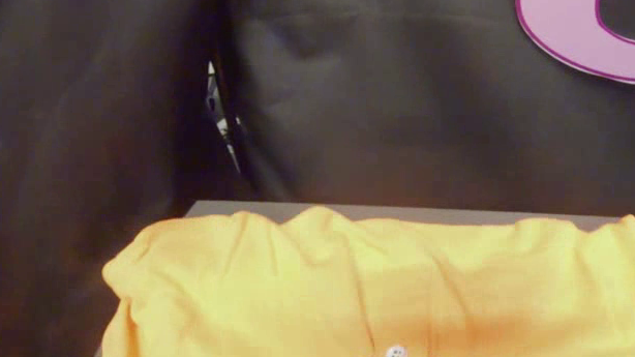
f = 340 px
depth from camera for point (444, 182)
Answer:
Approx. 51.3 centimeters
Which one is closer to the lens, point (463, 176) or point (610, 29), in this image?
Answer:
Point (610, 29)
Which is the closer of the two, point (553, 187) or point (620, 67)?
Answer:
Point (620, 67)
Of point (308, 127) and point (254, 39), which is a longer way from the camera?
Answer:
Point (308, 127)
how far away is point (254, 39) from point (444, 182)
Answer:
Approx. 38.2 centimeters
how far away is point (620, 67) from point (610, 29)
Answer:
Approx. 6.7 centimeters
